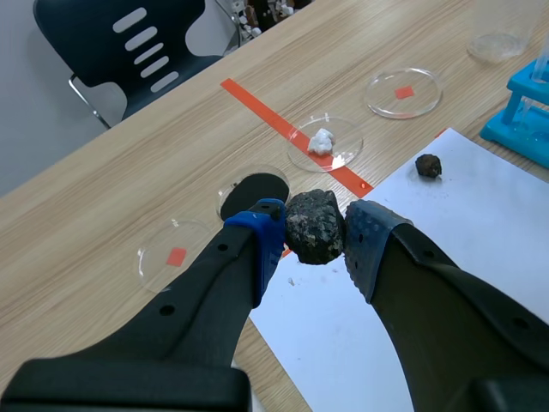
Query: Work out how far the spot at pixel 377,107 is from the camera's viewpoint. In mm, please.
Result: 423
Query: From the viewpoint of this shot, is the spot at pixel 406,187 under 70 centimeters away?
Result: Yes
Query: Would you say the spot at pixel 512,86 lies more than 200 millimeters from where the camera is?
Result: Yes
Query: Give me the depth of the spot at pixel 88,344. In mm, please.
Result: 334
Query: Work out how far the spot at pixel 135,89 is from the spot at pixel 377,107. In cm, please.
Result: 91.9
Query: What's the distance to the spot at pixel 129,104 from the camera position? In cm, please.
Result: 108.9
